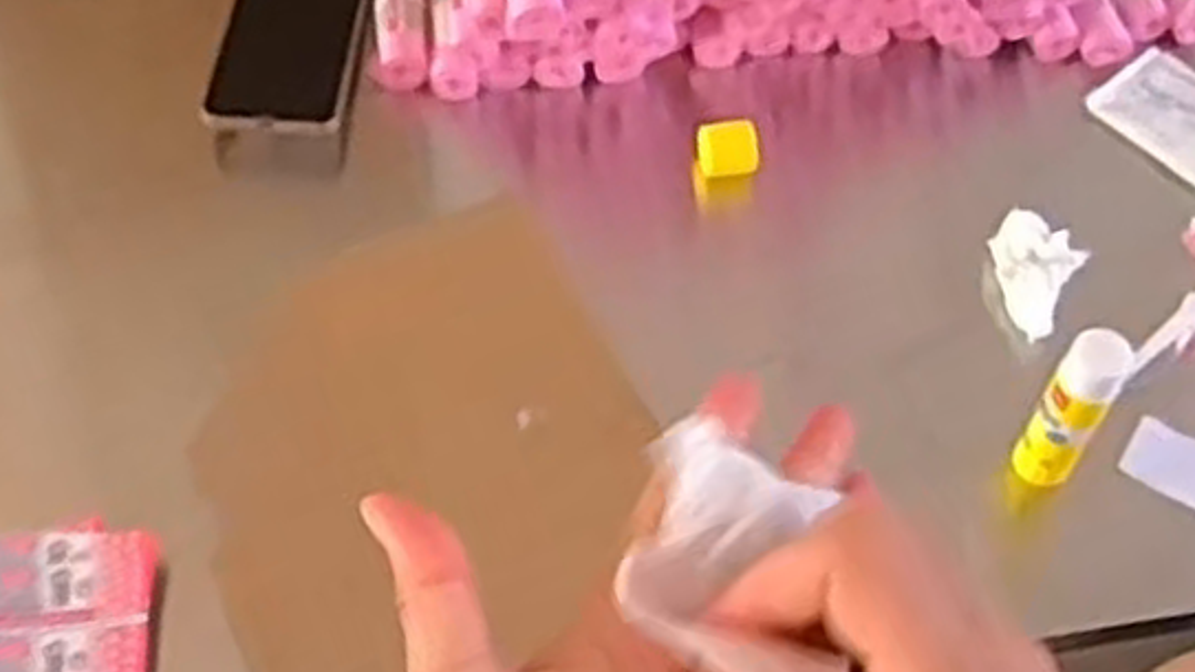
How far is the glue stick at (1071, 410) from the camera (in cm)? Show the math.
Edges: (1118, 332), (1020, 491)
Actual size ≈ 9.4 cm
Size in pixels = √((1118 − 1020)² + (491 − 332)²) = 187 px
Focal length ≈ 1540 px
Depth = focal length × actual size ÷ size in pixels = 1540 × 9.4 ÷ 187 = 77.4 cm
